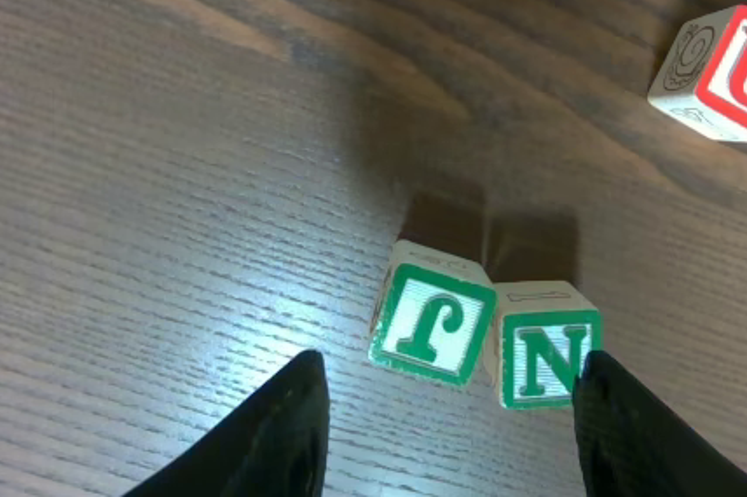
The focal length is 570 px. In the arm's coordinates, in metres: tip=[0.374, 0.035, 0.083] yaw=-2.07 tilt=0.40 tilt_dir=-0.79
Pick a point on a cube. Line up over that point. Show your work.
Cube: at (437, 299)
Going straight down, the gripper lands at: (415, 290)
Gap right in the picture ~ 0.006 m
Gap up in the picture ~ -0.002 m
Picture right, in the arm's axes = (cos(yaw), sin(yaw)) = (cos(-2.07), sin(-2.07)) = (-0.479, -0.878)
Picture up, in the arm's axes = (-sin(yaw), cos(yaw)) = (0.878, -0.479)
Move = gap right * picture right + gap up * picture up = 0.006 * (-0.479, -0.878) + (-0.002) * (0.878, -0.479) = (-0.005, -0.004) m
New position = tip + move = (0.374, 0.035) + (-0.005, -0.004) = (0.369, 0.031) m
Distance to move = sqrt((-0.005)**2 + (-0.004)**2) = 0.006 m
Lined up already (within 0.02 m)? 0.006 < 0.02, so yes
